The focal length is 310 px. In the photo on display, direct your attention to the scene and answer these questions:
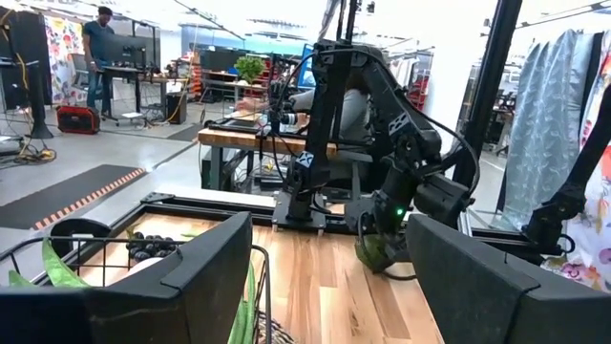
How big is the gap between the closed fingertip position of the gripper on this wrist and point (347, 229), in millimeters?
655

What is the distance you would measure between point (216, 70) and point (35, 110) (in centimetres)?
249.3

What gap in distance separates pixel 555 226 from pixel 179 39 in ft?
18.368

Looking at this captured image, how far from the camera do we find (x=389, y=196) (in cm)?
57.3

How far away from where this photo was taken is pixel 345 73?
2.071 ft

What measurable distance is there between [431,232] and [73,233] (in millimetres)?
677

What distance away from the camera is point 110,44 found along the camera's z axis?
4743 millimetres

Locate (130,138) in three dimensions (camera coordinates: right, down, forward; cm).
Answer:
(-274.1, -56.4, 475.5)

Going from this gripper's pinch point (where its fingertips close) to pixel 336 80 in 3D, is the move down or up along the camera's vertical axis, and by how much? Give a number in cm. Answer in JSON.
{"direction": "up", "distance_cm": 21.1}

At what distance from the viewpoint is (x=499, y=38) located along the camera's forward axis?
615 millimetres

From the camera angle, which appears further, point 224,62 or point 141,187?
point 224,62

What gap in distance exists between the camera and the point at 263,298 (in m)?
0.506

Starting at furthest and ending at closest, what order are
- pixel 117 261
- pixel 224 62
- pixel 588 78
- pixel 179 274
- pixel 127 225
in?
1. pixel 224 62
2. pixel 588 78
3. pixel 127 225
4. pixel 117 261
5. pixel 179 274

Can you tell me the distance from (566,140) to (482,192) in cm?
161.1

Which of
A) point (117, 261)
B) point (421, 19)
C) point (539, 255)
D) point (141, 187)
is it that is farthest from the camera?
point (421, 19)

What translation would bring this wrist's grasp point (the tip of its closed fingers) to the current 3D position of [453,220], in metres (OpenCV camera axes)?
(0.240, 0.059, 0.416)

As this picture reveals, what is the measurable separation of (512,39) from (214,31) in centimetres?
521.7

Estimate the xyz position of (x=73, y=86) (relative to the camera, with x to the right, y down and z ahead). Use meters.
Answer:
(-3.606, -1.359, 4.723)

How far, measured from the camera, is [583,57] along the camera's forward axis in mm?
2254

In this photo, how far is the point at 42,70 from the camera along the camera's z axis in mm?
3979

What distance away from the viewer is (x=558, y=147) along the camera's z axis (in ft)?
7.577

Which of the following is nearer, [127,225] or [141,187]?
[127,225]

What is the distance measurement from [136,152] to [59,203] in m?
1.660

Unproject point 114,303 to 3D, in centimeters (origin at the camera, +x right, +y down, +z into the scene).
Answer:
(-2.6, 1.7, 4.1)

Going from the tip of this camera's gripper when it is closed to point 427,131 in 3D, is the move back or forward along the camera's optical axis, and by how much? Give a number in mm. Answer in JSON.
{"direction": "forward", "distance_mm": 416}

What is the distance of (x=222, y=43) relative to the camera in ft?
16.622

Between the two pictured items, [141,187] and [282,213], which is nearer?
[282,213]
